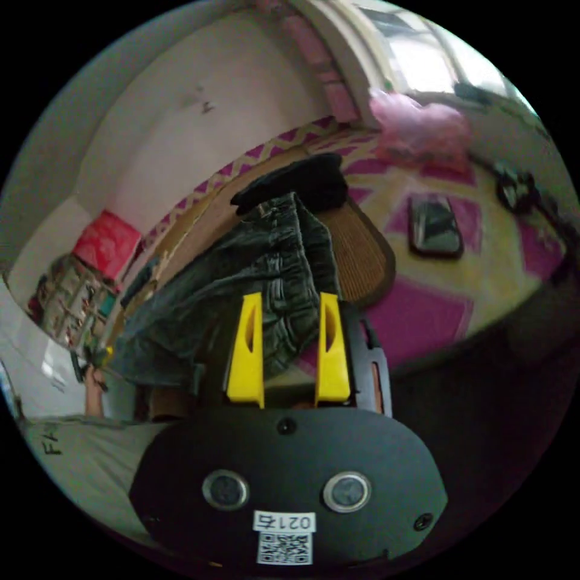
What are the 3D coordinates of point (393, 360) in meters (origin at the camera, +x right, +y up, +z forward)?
(0.166, -0.105, 0.230)

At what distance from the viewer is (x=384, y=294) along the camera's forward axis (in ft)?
0.97

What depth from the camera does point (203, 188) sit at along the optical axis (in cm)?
223.3

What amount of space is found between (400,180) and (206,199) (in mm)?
2429

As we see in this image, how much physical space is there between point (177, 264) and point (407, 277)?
110.2 centimetres

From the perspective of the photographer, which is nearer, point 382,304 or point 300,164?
point 382,304

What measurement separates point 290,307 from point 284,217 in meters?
0.31

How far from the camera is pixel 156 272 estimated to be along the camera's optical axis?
38.56 inches

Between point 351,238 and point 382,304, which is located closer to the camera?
point 382,304

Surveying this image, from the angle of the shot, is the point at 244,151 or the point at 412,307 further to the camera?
the point at 244,151

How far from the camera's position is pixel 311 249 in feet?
1.29

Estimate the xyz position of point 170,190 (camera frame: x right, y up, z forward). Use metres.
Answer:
(-2.031, 1.776, 2.167)

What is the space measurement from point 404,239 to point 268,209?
43.6cm

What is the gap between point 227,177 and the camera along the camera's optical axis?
214.8 cm

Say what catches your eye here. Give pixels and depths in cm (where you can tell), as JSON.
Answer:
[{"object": "pink plastic bag", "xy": [423, 130]}, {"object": "black garment", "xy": [302, 178], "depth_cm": 47.8}, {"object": "dark flat phone", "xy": [435, 226], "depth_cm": 29.4}]

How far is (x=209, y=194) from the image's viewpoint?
7.100 feet

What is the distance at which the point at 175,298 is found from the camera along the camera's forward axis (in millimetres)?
638

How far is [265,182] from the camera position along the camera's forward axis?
0.57m
